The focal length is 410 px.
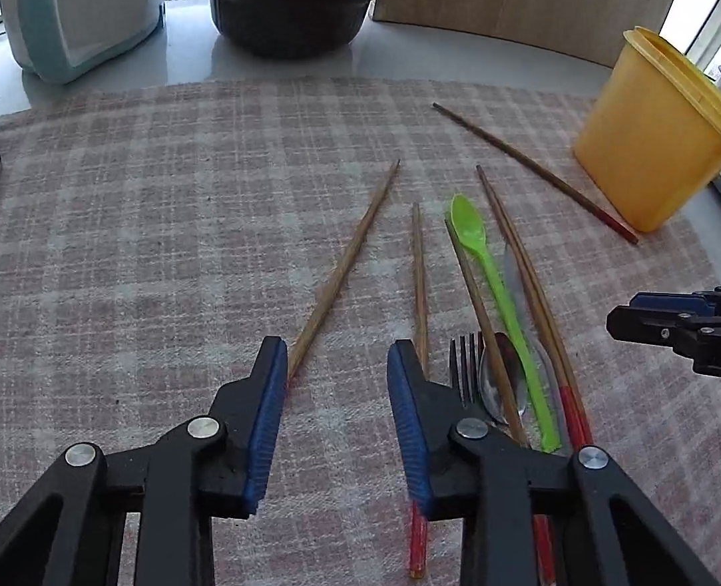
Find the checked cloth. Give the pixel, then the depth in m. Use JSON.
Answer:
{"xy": [132, 240], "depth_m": 0.211}

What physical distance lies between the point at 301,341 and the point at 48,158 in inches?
8.87

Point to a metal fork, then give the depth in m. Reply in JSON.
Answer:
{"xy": [465, 366], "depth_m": 0.213}

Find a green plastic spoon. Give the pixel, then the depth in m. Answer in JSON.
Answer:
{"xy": [492, 263], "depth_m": 0.255}

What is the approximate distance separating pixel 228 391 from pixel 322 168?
0.673 ft

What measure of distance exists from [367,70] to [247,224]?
20.9cm

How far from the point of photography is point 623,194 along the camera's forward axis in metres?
0.311

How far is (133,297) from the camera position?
0.197m

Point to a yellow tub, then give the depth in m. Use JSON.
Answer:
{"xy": [658, 146], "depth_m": 0.256}

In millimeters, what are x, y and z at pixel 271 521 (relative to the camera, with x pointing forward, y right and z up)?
(166, -39, -107)

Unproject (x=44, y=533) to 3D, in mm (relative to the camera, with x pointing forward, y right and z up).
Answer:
(49, -56, -47)

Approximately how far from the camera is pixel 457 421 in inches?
3.30

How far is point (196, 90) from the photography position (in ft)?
0.915

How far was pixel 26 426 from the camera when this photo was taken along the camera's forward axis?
0.150 meters

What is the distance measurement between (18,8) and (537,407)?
435 millimetres

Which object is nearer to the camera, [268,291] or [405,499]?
[405,499]

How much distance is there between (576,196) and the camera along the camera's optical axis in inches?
12.32

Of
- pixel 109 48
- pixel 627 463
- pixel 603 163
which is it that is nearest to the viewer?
pixel 627 463

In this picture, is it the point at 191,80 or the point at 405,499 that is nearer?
the point at 405,499

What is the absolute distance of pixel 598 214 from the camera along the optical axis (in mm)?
311

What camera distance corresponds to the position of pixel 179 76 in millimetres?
286
